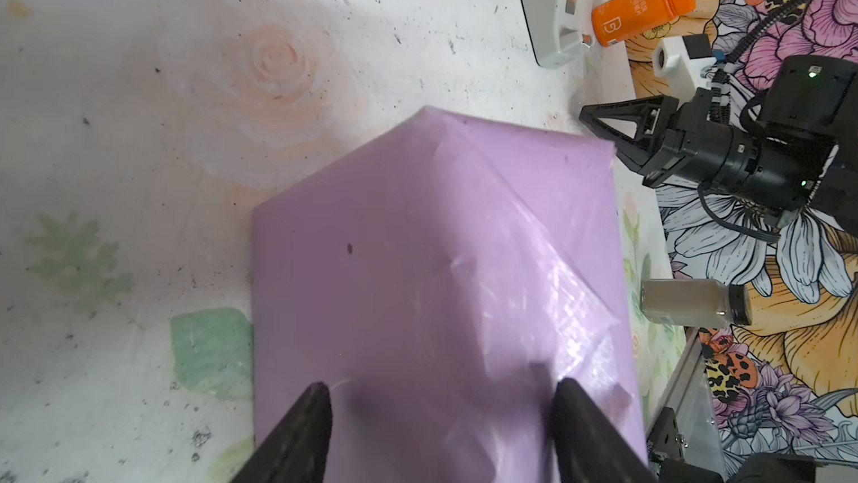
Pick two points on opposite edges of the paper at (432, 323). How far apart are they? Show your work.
True size ≈ 14.2 cm
Edges: (254, 328), (629, 319)
Size in the image = √((629 − 254)² + (328 − 319)²) = 375 px
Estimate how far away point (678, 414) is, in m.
0.52
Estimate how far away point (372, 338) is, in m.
0.09
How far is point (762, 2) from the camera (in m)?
0.54
